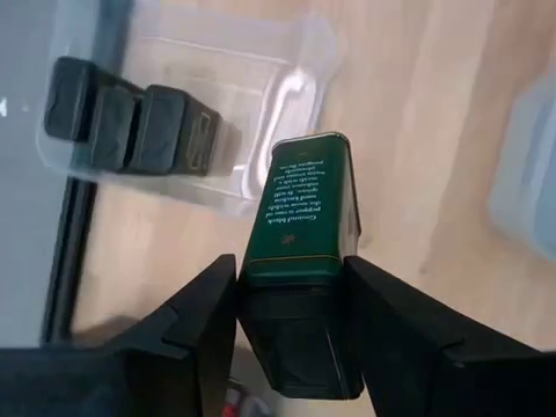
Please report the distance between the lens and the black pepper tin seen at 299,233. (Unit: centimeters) 10.5 centimeters
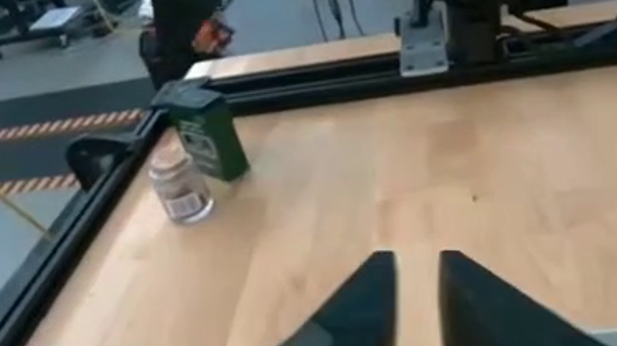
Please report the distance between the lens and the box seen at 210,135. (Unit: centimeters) 48.7 centimeters
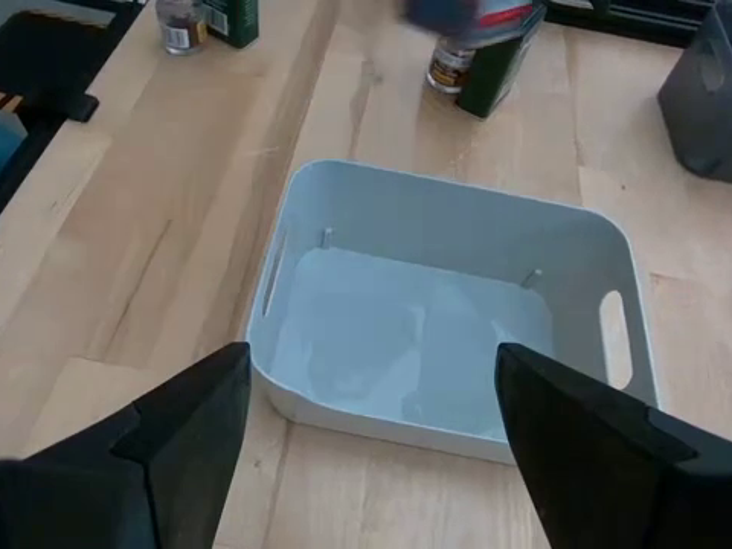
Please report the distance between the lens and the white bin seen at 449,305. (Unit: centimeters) 33.8 centimeters
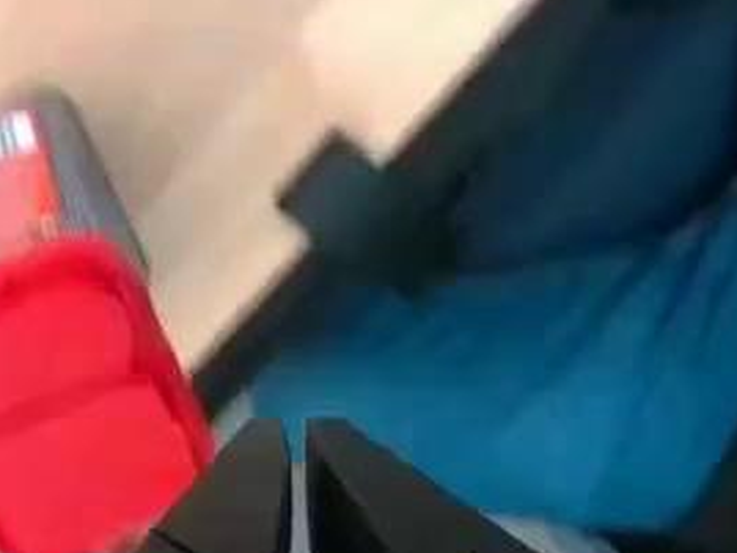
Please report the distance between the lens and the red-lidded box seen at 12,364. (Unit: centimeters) 13.8 centimeters
